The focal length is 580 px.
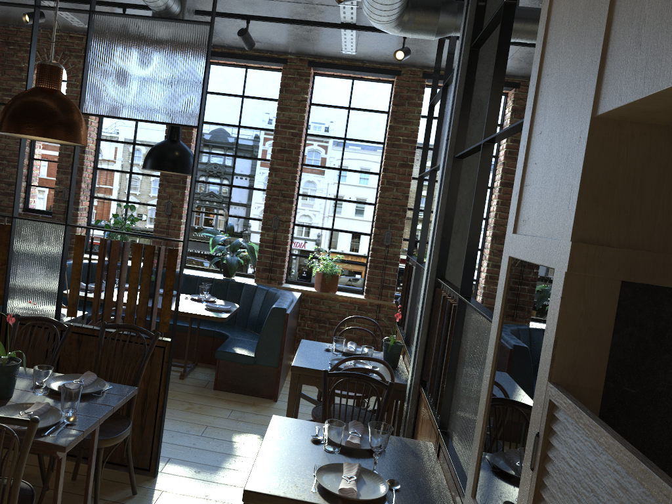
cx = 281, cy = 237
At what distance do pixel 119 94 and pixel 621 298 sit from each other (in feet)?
9.45

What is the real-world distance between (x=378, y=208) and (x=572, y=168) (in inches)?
191

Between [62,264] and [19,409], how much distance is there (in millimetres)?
1221

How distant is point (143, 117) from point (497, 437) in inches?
101

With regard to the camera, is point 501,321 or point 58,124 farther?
point 58,124

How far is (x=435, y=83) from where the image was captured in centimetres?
476

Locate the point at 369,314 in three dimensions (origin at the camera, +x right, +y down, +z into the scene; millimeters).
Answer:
(952, 830, 6240)

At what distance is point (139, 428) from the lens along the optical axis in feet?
11.3

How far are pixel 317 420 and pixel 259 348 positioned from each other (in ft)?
5.25

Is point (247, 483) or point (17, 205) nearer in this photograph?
point (247, 483)

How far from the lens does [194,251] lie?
22.1 feet

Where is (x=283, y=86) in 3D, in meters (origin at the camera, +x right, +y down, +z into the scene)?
(0.02, -1.62, 6.26)

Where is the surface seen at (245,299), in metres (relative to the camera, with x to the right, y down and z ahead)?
(-0.38, 0.66, 6.15)

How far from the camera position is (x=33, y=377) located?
2804mm

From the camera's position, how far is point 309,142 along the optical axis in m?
6.53

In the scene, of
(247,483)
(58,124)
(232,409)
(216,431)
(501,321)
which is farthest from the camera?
(232,409)

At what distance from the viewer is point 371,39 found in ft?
17.5

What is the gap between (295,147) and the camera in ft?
20.5

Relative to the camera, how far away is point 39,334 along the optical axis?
10.5ft

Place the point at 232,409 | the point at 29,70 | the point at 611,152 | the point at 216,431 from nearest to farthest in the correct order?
the point at 611,152, the point at 29,70, the point at 216,431, the point at 232,409

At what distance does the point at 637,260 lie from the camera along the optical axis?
1.29 m

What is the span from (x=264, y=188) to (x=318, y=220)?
72 centimetres

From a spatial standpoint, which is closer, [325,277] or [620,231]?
[620,231]
